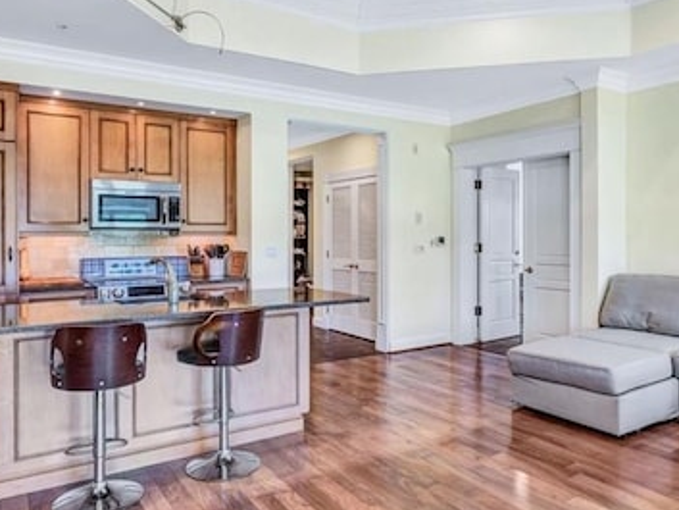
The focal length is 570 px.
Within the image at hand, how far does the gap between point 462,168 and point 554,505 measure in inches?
169

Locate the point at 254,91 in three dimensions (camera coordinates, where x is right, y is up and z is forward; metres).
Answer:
(-0.75, 1.48, 5.21)

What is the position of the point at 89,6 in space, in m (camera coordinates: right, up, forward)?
(-1.49, 1.49, 3.52)

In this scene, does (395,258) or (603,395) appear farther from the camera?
(395,258)

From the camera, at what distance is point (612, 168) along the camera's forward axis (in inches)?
193

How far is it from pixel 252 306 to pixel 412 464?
1.28 meters

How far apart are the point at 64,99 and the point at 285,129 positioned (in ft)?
6.03

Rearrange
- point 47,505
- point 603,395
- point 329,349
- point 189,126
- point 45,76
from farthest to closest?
1. point 329,349
2. point 189,126
3. point 45,76
4. point 603,395
5. point 47,505

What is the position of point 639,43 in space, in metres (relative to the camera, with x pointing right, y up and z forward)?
(2.28, 1.61, 4.21)

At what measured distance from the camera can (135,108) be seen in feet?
16.4

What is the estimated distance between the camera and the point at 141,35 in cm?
402

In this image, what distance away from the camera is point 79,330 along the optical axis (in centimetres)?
267

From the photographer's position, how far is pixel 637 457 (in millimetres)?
3307

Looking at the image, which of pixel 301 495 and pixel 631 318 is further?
pixel 631 318

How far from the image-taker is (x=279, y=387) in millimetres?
3794

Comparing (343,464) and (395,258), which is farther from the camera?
(395,258)

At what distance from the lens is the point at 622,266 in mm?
5008

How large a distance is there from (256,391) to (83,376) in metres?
1.23

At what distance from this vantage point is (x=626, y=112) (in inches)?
196

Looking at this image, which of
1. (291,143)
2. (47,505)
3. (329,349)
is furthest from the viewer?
(291,143)

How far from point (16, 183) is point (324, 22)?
265cm

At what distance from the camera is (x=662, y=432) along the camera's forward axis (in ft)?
12.1

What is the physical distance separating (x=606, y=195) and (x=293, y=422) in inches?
128
